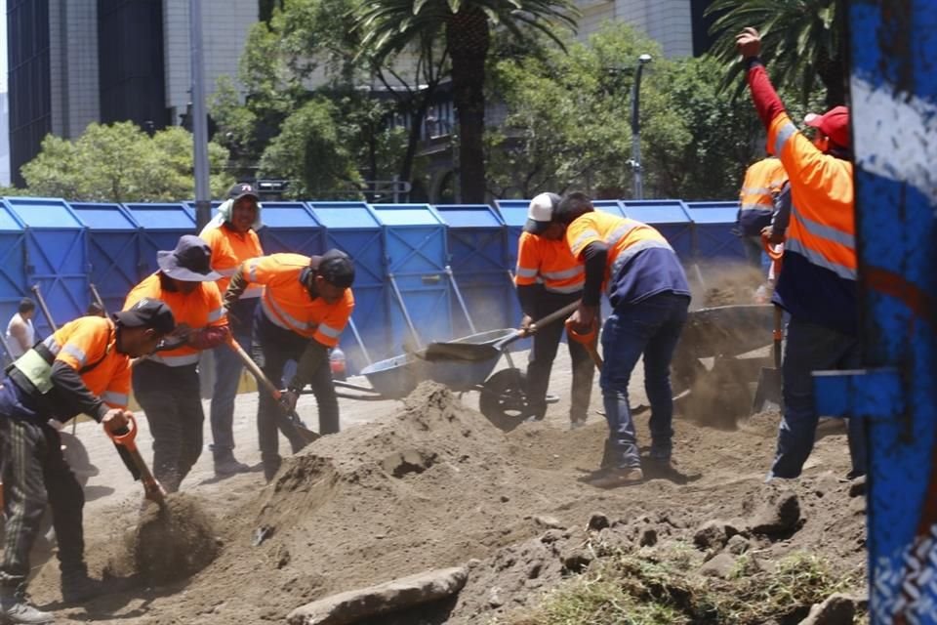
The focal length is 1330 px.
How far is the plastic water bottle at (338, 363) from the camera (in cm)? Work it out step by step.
Edge pixels: (337, 347), (340, 380)
True span: about 30.7 cm
Apparent span = sqrt((340 - 337)^2 + (380 - 347)^2) = 33 px
Distance = focal length * true span / apparent span = 1330 * 30.7 / 33 = 1237.3 cm
